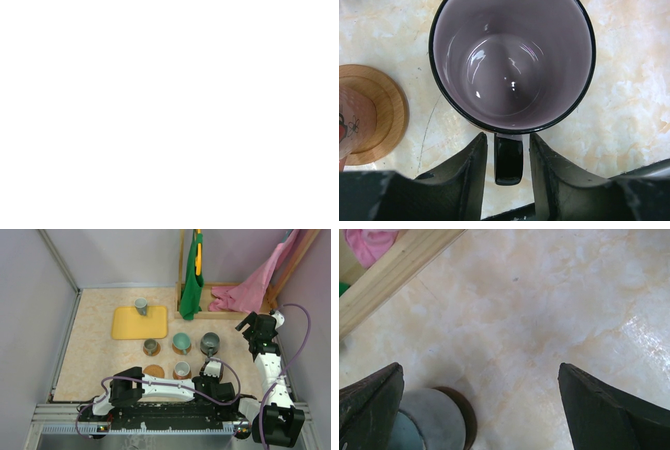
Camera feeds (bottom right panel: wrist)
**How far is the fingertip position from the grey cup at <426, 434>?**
13 centimetres.

